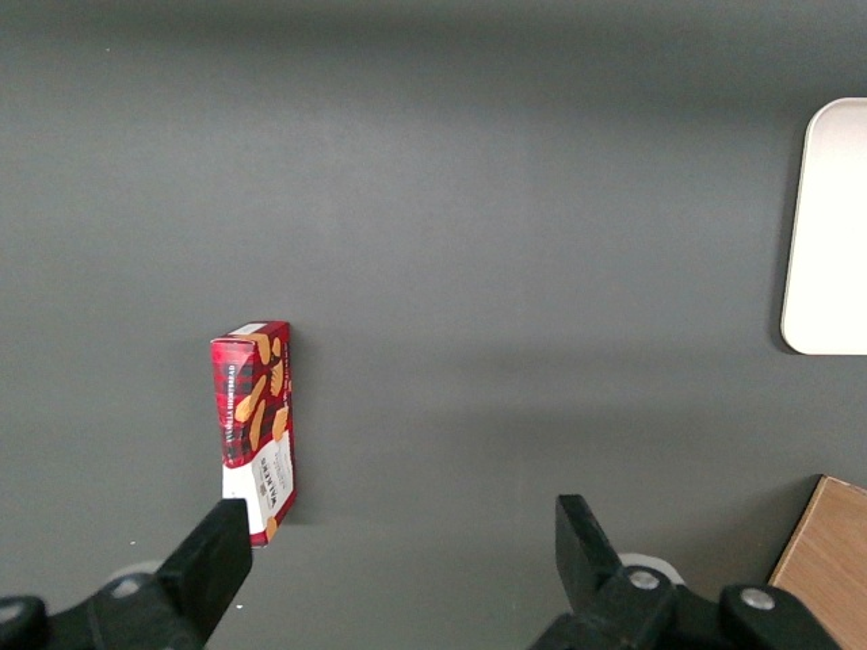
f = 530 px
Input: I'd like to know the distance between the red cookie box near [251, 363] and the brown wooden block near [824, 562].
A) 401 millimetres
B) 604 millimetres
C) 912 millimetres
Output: B)
